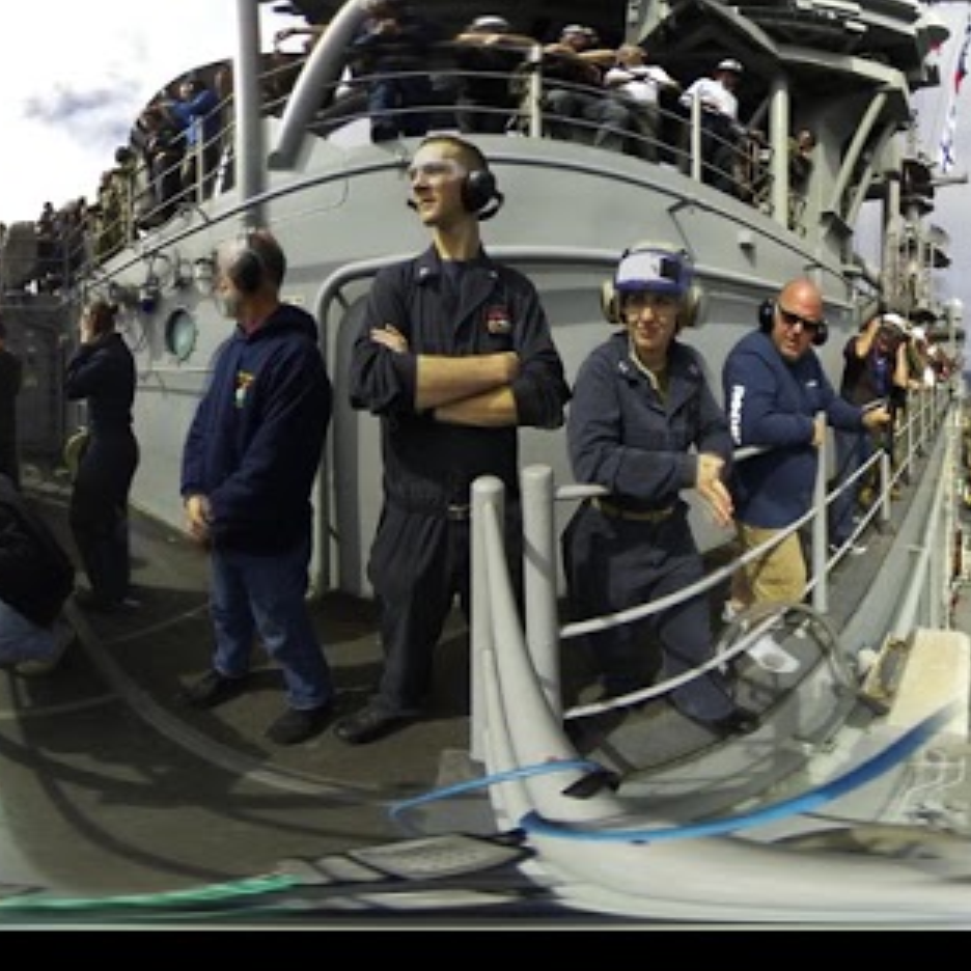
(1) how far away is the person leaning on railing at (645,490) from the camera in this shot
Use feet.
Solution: 12
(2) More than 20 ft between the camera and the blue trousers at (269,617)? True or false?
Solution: False.
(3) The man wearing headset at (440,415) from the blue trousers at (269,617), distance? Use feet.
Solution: 3
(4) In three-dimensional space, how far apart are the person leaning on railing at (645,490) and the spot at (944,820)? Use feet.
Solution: 6
